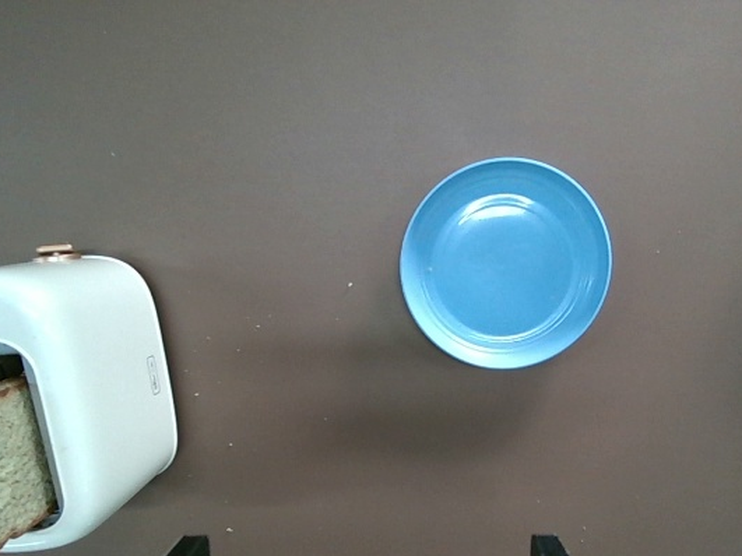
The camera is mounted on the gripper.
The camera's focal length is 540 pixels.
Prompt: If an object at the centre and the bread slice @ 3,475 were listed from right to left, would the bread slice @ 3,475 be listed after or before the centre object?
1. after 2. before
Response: 1. after

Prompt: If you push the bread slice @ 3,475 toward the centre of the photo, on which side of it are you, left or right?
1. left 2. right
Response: 1. left

